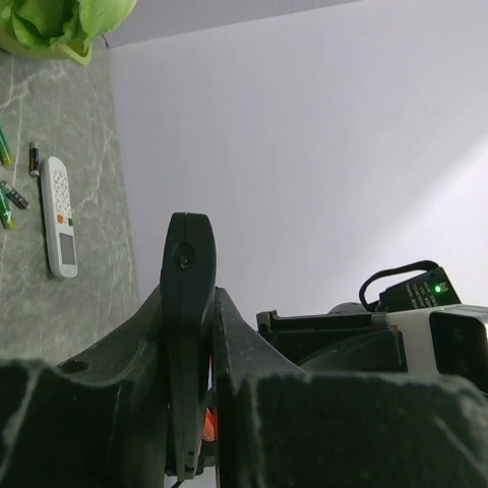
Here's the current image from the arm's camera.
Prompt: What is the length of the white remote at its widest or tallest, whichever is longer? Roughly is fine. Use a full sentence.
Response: The longest measurement of the white remote is around 6 in.

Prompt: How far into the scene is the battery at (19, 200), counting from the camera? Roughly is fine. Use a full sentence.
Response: The z-distance from the camera to the battery at (19, 200) is 16 in.

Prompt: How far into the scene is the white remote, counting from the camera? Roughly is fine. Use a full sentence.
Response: From the lens, the white remote is about 18 in away.

